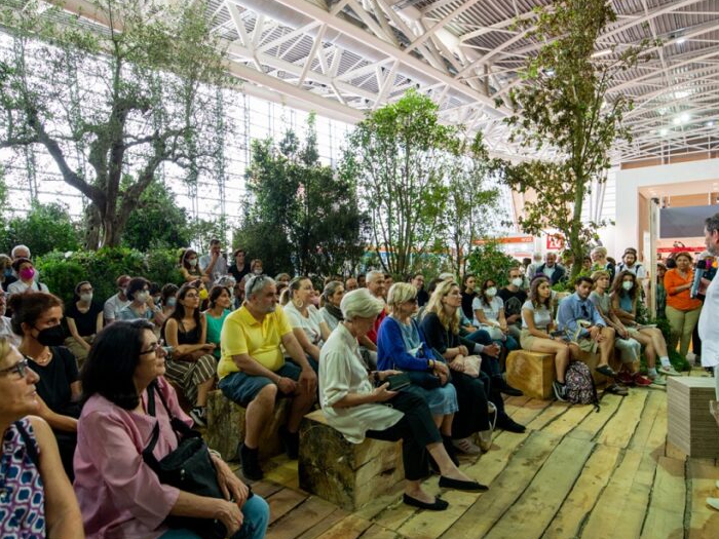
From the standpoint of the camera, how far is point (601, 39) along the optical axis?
1649 centimetres

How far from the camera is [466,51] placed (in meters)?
18.0

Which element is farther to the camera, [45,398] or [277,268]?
[277,268]

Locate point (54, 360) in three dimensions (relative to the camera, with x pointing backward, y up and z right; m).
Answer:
(-2.17, -0.43, -1.42)

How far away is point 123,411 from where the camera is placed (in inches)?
57.5

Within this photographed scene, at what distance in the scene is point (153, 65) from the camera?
8381 millimetres

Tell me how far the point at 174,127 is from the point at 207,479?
28.0 ft

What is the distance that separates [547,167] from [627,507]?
4888 millimetres

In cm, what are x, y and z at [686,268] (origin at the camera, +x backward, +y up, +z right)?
(-596, 0, 381)

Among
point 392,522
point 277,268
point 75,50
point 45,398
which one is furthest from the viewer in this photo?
point 277,268

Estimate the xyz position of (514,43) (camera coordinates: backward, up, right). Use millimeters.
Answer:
(-16912, 7588, 5147)

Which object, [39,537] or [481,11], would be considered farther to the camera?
[481,11]

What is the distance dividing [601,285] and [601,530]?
11.3 feet

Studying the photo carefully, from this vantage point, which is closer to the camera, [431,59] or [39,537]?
[39,537]

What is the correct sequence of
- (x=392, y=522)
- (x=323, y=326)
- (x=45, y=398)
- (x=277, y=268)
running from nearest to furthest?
(x=45, y=398) < (x=392, y=522) < (x=323, y=326) < (x=277, y=268)

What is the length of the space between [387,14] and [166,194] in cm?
753

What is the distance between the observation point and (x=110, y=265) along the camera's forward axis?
7586mm

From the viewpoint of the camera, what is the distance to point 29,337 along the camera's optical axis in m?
2.06

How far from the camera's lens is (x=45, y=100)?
7.82 m

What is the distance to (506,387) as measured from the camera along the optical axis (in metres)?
4.18

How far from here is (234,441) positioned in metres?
3.17

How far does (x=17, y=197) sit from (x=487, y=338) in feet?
29.9

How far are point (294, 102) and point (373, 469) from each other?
14.7m
